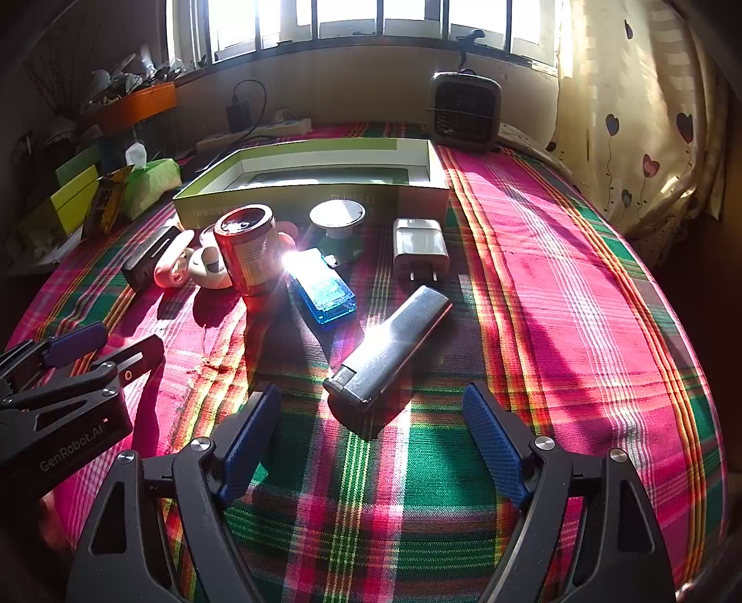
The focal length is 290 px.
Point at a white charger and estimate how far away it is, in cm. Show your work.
Position in the image: (421, 256)
Edge pixels: (393, 250), (446, 250)
Span in the image = 446 - 393 = 53 px
Actual span ~ 3.2 cm
Distance = focal length * actual span / span in the image = 290 * 3.2 / 53 = 17.5 cm
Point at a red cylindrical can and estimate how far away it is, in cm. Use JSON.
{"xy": [246, 235], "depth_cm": 11.5}
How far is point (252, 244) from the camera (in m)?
0.119
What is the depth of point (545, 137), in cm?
45.7
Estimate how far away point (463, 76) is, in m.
0.310
